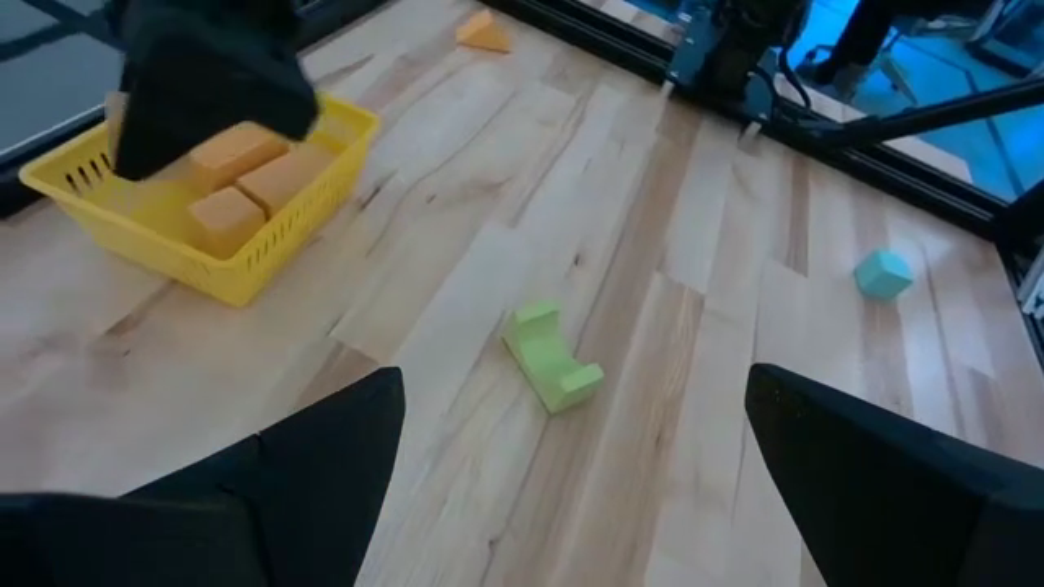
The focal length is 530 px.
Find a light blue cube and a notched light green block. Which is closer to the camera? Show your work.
Light blue cube: at (883, 271), depth ~ 45.4 cm
Notched light green block: at (563, 380), depth ~ 29.8 cm
Depths: 29.8 < 45.4
Closer: notched light green block
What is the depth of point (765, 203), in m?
0.518
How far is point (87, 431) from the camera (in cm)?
24.4
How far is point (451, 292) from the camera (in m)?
0.350
